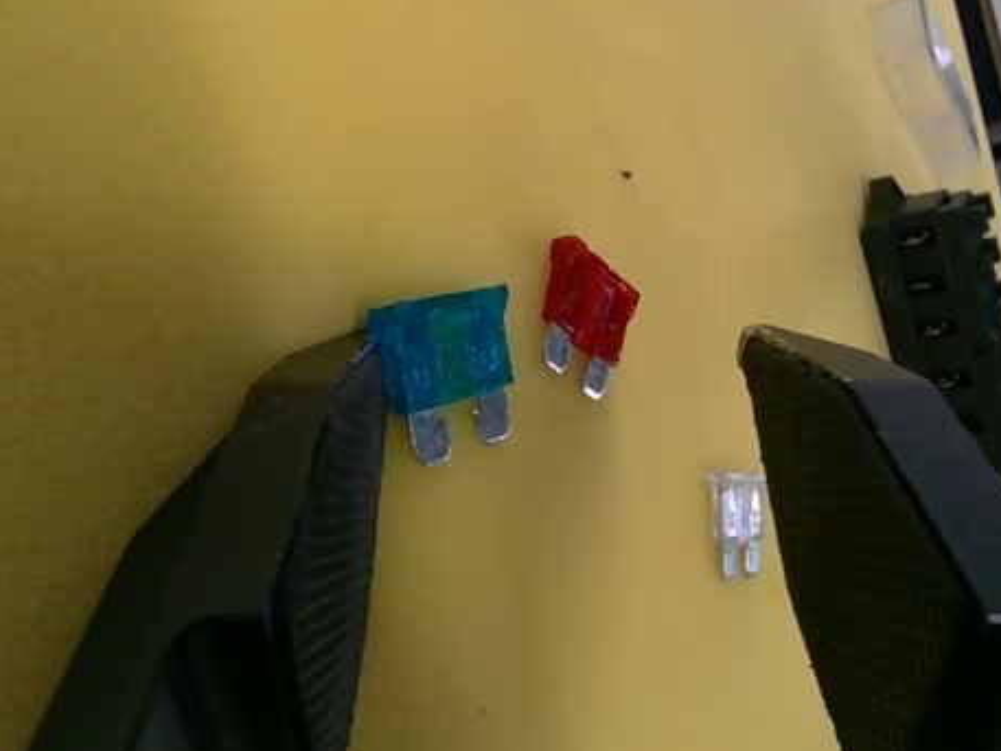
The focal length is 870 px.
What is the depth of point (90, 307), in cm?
7.6
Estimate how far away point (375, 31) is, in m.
0.110
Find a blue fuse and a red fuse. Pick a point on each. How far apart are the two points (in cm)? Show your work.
Blue fuse: pixel (443, 353), depth ≈ 9.1 cm
Red fuse: pixel (585, 301), depth ≈ 12.5 cm
Offset across the image ≈ 2.0 cm
Depth offset = 12.5 − 9.1 = 3.4 cm
Distance = √(offset across the image² + depth offset²) = √(2.0² + 3.4²) = 3.9 cm
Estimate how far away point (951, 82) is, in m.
0.357
